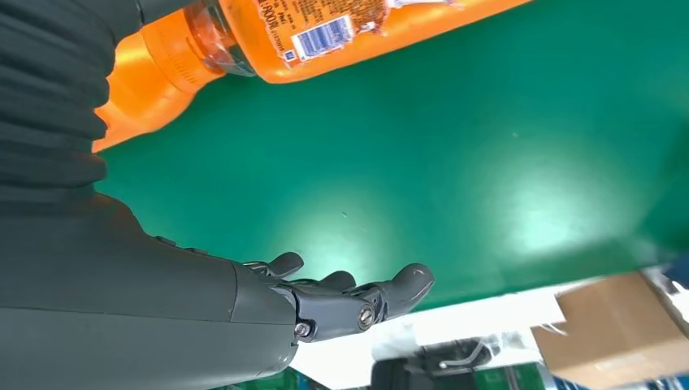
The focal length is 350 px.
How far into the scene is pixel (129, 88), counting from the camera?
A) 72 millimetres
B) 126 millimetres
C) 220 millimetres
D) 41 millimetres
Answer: C
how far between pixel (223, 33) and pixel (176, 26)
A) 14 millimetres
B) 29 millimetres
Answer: B
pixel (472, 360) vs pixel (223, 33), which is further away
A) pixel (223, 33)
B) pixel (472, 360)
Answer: B
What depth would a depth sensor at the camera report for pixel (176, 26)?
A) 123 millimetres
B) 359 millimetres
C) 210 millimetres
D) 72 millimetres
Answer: C
